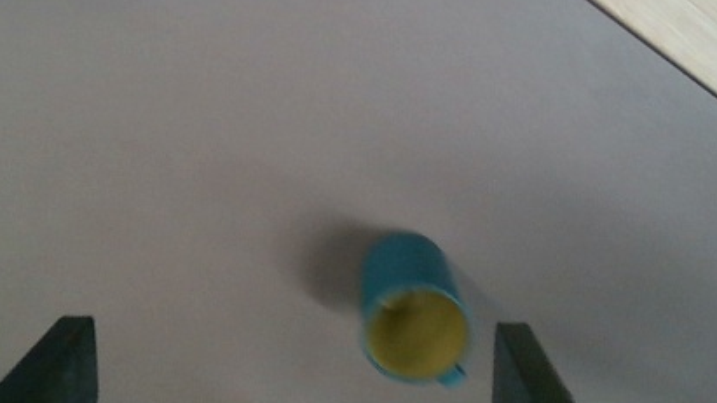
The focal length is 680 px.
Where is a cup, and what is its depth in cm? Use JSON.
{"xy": [416, 339], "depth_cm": 53.8}
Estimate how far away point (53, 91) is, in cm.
54.6
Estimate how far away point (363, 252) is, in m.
0.58
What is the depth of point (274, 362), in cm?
61.2
